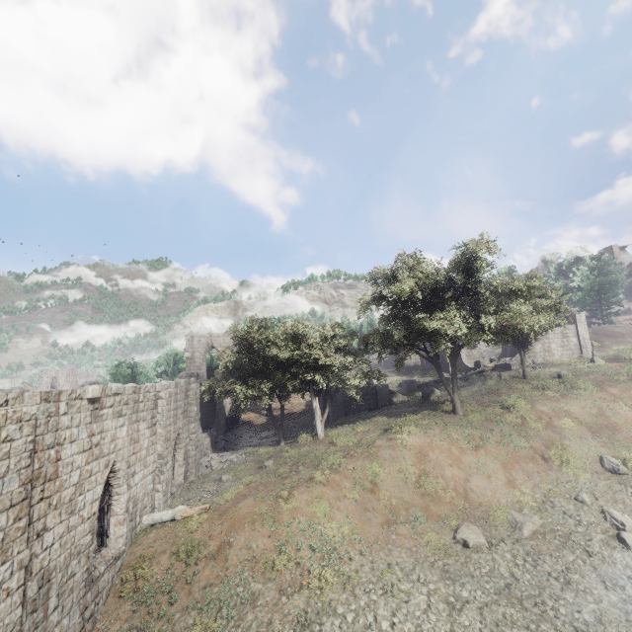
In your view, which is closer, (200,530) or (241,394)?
(200,530)

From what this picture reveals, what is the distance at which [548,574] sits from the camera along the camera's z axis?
11.6 m

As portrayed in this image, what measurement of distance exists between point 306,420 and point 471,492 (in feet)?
64.5

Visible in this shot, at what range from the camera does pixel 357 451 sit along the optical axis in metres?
17.7

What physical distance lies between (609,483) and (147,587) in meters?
21.3

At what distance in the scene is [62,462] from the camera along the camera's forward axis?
9.03m

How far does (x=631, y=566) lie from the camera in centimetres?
1182

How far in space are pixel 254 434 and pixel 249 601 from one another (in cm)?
2098

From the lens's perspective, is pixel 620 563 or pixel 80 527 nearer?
pixel 80 527

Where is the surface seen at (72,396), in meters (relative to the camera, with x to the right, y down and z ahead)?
(-7.46, 2.47, 9.69)

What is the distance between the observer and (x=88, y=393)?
1034cm

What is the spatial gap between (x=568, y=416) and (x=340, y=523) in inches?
667

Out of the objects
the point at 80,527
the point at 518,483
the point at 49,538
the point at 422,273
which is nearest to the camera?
the point at 49,538

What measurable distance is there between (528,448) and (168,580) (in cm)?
1878

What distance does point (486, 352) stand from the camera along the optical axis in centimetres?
6088

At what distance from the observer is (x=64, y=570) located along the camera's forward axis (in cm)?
880

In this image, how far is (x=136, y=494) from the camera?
13.2 metres

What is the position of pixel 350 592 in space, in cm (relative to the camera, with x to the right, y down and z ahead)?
(114, 929, 1059)

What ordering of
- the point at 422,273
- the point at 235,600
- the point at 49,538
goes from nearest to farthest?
the point at 49,538 < the point at 235,600 < the point at 422,273

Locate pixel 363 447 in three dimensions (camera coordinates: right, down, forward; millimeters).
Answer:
(2712, 7464, 17891)

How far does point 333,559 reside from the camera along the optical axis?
11.7 metres

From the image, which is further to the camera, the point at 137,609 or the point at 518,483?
the point at 518,483

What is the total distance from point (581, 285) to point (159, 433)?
8068cm
